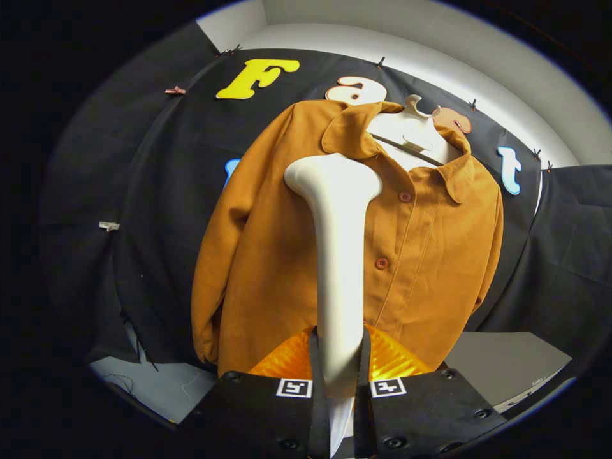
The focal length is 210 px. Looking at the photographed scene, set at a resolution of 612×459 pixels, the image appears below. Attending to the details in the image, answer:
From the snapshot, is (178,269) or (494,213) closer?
(494,213)

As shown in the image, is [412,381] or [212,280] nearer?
[412,381]

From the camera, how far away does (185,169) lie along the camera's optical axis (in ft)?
2.096

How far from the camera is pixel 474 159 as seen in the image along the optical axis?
0.253 m

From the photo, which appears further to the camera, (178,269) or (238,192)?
(178,269)

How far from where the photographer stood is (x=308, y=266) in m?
0.243

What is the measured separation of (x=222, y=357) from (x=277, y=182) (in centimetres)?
29.7

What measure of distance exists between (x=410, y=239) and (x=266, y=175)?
202mm

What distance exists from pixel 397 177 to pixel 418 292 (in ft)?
0.568

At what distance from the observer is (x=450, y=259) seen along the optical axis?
229mm

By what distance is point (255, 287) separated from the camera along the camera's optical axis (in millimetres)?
243

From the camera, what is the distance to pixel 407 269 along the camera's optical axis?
23.3 centimetres

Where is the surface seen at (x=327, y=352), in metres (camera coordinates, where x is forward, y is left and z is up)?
(0.101, -0.009, -0.081)

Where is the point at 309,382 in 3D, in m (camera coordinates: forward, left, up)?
(0.063, 0.002, -0.072)

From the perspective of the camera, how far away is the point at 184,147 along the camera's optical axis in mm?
636

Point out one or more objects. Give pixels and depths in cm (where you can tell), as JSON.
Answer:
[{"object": "white garment steamer", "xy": [337, 255], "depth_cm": 12.2}, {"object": "thin cord", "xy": [128, 380]}, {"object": "white hanger", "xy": [412, 135]}, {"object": "orange-brown button-up jacket", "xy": [439, 255], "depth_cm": 23.1}]

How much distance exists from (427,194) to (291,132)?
20.2 cm

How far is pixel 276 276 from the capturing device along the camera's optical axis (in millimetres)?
243
